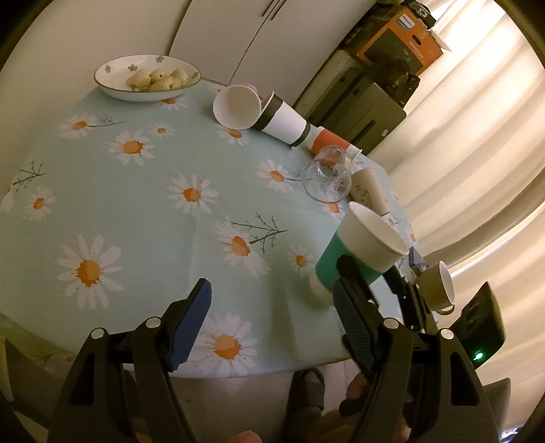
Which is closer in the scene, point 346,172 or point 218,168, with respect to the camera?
point 218,168

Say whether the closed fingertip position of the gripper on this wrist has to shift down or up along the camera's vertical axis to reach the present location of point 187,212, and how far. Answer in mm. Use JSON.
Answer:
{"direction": "up", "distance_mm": 51}

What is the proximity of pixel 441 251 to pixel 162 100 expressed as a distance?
1.074 metres

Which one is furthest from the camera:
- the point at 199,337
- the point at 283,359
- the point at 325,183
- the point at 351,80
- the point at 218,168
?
the point at 351,80

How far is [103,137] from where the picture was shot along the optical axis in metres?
0.182

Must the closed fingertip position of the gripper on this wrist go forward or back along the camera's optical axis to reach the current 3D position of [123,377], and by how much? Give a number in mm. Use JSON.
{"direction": "back", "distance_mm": 79}

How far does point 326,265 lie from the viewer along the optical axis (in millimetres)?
195

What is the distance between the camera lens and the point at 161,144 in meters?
0.225

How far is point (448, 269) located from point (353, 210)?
901mm

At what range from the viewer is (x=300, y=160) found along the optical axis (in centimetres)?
36.0

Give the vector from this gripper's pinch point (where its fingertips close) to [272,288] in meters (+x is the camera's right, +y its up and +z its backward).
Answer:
(0.000, -0.026, -0.075)

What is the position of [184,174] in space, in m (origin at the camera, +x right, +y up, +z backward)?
(-0.102, 0.062, -0.222)

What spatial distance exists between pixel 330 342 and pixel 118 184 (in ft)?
0.935

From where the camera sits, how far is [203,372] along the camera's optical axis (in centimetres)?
13.3

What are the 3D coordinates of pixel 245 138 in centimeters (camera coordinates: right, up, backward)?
(-4.5, 14.3, -31.4)

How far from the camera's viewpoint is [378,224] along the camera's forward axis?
0.593 feet

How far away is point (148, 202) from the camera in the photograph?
0.182m

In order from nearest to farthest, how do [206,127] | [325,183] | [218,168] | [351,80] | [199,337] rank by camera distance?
[199,337] → [218,168] → [206,127] → [325,183] → [351,80]

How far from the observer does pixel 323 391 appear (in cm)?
50.5

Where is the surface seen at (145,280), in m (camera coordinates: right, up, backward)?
(-0.106, -0.043, -0.148)

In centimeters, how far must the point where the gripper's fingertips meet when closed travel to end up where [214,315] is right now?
7.2

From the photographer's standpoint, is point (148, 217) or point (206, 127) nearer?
point (148, 217)

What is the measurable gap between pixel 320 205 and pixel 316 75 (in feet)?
4.598

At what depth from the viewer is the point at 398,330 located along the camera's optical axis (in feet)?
0.213

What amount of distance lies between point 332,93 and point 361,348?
53.92 inches

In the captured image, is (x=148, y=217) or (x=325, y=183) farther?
(x=325, y=183)

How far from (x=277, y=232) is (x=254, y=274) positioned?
0.064 m
